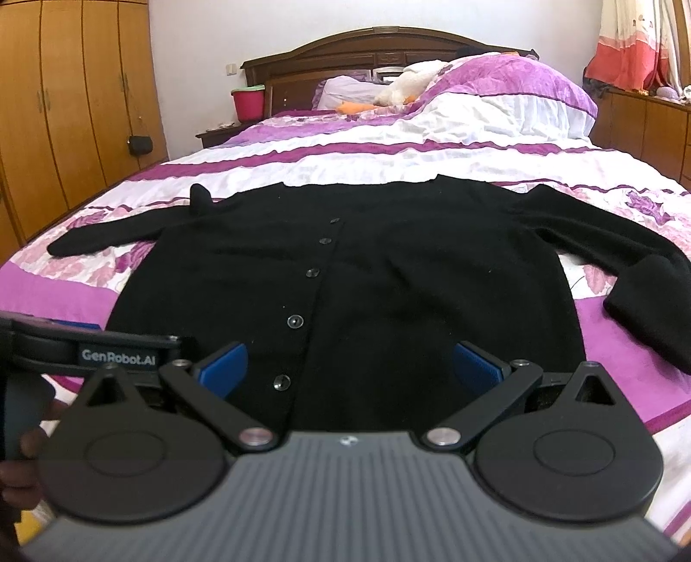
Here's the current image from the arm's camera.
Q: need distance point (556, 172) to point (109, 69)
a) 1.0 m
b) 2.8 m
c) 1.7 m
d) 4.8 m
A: b)
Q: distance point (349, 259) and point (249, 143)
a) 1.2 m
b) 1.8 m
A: a)
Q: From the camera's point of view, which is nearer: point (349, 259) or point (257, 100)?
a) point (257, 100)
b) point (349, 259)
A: b)
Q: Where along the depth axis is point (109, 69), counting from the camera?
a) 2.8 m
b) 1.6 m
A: b)
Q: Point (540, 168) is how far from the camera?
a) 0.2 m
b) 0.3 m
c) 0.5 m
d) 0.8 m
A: c)
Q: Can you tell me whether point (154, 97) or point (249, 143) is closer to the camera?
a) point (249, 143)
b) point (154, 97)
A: a)
